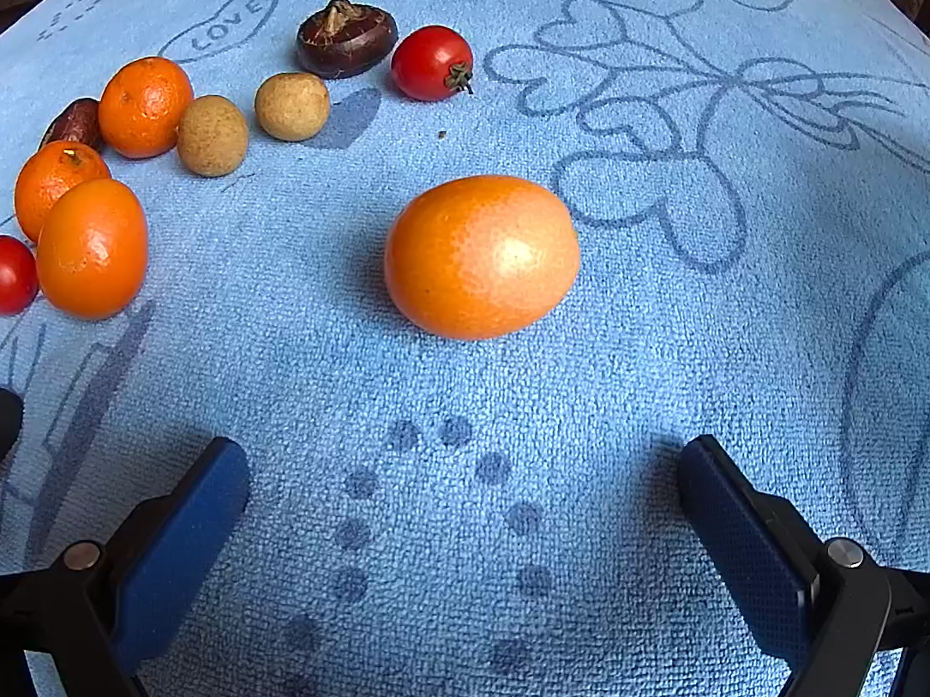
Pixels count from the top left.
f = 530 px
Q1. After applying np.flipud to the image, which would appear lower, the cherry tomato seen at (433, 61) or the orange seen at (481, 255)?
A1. the cherry tomato

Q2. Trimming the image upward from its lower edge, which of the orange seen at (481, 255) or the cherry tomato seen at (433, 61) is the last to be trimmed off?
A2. the cherry tomato

